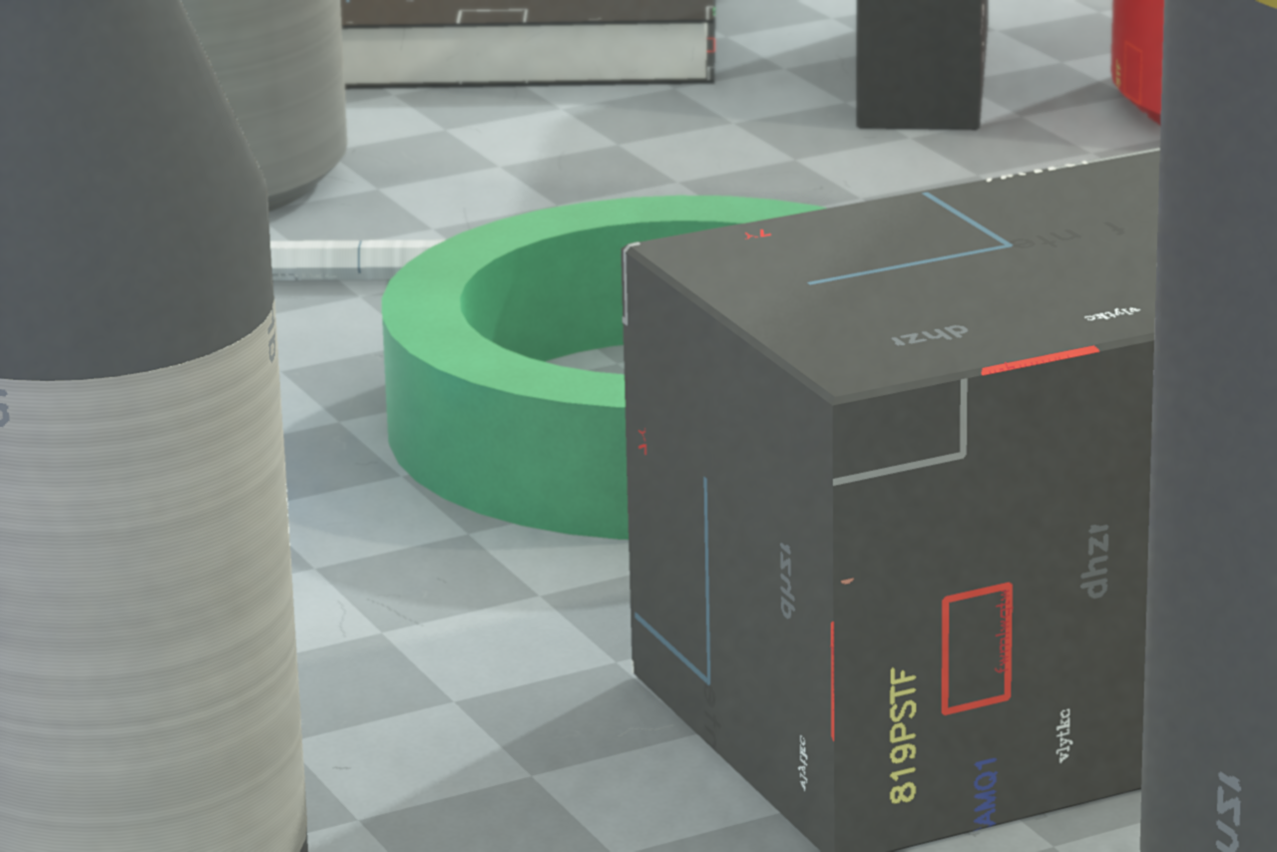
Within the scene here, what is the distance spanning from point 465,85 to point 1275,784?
0.476 m

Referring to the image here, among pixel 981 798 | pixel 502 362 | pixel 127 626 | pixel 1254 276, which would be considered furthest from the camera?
pixel 502 362

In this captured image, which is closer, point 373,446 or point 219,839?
point 219,839

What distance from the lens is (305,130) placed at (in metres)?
0.819

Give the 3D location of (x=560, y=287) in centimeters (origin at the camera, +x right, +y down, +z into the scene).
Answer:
(-1.4, -2.5, 74.3)

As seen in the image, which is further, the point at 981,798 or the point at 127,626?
the point at 981,798

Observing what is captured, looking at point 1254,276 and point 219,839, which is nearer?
point 1254,276

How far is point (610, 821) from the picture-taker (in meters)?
0.582

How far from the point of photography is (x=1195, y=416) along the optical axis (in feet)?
1.465

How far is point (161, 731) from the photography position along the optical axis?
51.9 cm

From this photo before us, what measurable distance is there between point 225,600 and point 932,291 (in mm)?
119

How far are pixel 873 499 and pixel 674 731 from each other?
74mm

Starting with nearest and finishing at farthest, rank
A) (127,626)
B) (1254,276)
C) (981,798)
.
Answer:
(1254,276), (127,626), (981,798)

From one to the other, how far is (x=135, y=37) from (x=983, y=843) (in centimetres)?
17.3

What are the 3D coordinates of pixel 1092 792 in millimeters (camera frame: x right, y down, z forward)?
(66, 53, 583)

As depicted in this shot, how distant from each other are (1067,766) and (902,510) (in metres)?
0.053

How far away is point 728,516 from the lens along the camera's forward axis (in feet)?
1.900

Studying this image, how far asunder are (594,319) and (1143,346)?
20.6 cm

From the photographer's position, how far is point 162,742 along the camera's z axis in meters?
0.519

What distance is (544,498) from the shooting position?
67.4 centimetres

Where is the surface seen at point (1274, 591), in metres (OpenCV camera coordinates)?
(0.069, 0.018, 0.440)

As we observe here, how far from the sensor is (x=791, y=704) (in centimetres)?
57.1

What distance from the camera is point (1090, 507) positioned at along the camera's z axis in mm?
565
